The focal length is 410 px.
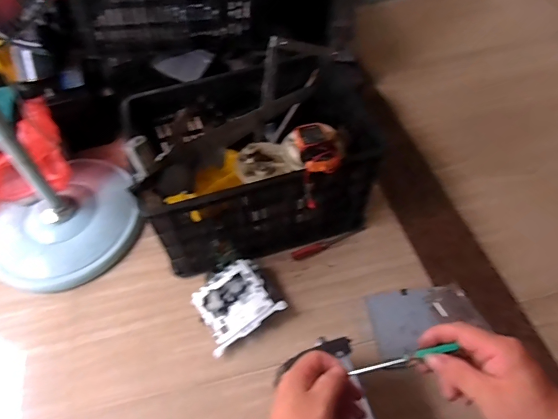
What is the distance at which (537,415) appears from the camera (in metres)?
0.36

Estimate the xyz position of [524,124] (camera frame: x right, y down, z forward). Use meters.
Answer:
(0.781, -0.275, 1.391)

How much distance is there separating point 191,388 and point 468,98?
1248 mm

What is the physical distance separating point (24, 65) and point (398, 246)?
1.05 m

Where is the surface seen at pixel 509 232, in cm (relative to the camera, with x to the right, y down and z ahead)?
(65.3, 6.5, 124.2)

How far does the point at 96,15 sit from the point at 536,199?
4.216 feet

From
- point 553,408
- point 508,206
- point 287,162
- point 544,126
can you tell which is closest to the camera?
point 553,408

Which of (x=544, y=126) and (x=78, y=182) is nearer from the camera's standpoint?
(x=78, y=182)

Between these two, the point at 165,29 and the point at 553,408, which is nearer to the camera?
the point at 553,408

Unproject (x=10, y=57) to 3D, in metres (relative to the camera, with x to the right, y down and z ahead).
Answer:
(-0.697, -0.395, 1.008)

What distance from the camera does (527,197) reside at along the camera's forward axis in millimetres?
1231

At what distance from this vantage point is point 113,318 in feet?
2.98

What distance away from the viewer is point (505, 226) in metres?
1.24

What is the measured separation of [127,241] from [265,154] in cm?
44.6

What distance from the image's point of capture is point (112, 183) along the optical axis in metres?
1.10

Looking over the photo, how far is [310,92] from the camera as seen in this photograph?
3.383 ft

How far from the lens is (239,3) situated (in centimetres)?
102.0

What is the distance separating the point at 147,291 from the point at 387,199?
0.62 m

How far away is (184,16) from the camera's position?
3.371 feet

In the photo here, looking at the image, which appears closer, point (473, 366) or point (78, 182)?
point (473, 366)

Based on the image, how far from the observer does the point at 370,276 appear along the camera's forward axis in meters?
0.97

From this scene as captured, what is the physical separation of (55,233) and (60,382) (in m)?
0.37

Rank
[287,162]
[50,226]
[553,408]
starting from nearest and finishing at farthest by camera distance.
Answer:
[553,408], [287,162], [50,226]
